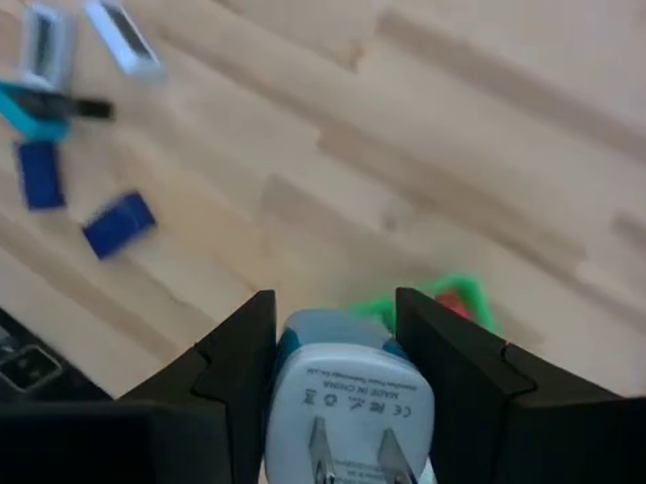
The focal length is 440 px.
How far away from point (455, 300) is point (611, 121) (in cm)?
13.7

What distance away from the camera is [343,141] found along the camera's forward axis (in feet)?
1.00

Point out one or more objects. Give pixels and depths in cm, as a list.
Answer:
- tray [473, 291]: 24.1 cm

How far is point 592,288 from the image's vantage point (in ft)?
0.91

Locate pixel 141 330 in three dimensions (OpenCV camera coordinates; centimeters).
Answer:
(-16.4, 8.0, 39.0)

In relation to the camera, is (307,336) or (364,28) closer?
(307,336)

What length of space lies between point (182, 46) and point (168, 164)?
0.09 m

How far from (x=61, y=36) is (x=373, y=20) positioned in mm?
252

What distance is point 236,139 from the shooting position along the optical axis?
0.33m

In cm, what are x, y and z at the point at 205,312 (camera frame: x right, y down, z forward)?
(-9.9, 5.9, 36.6)

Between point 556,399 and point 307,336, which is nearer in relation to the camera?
point 556,399

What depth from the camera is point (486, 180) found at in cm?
28.3

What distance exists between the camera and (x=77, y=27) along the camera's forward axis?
347 mm

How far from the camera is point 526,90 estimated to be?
26.6 centimetres

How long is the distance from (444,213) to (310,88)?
0.13 meters

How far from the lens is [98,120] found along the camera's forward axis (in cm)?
36.0

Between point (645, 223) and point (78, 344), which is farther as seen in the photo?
point (78, 344)

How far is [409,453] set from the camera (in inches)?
3.07
